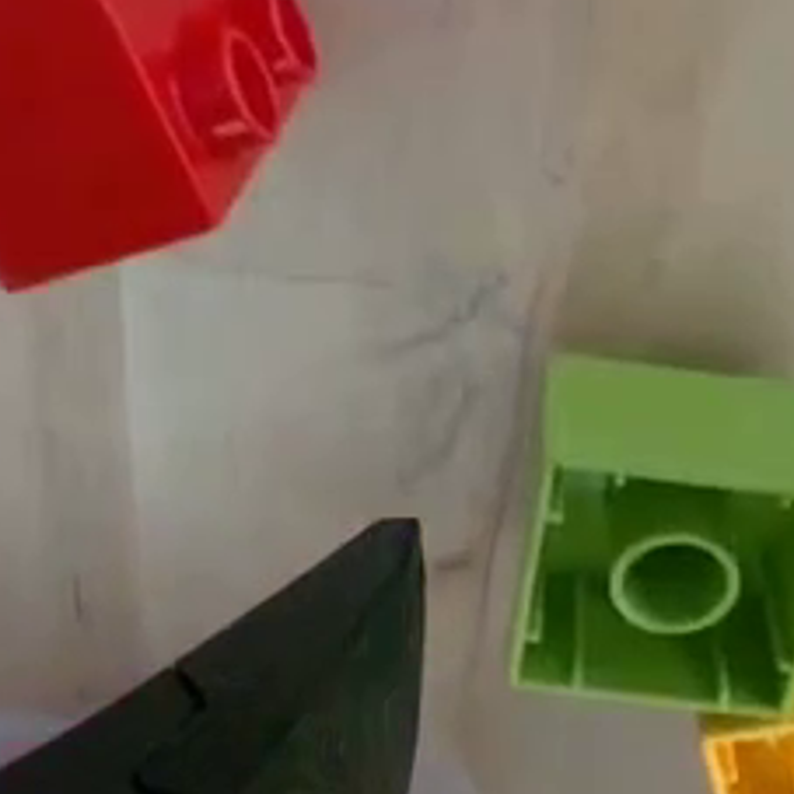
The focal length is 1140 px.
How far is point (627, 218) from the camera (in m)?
0.121
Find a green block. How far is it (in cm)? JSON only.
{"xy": [701, 477], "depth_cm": 10.9}
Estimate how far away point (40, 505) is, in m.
0.142
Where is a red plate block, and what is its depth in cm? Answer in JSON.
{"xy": [89, 61], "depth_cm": 8.1}
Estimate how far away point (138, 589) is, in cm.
14.9
